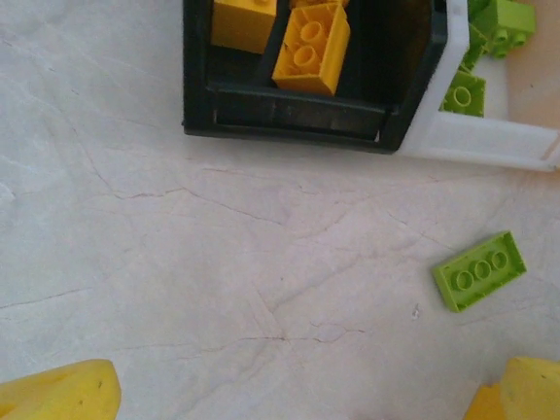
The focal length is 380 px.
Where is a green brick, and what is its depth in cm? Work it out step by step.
Pixel: (468, 277)
Edges: (469, 250), (490, 292)
Size in the image = √((490 - 469)² + (292 - 250)²) = 47 px
Physical size ≈ 3.2 cm
Distance = focal length × physical size / size in the image = 380 × 3.2 / 47 = 25.9 cm
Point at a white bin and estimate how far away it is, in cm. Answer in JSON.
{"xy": [554, 87], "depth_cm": 24.6}
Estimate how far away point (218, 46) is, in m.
0.224
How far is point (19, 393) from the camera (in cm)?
7.2
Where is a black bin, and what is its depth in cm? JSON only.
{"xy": [399, 36], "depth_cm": 20.2}
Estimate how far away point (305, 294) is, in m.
0.229
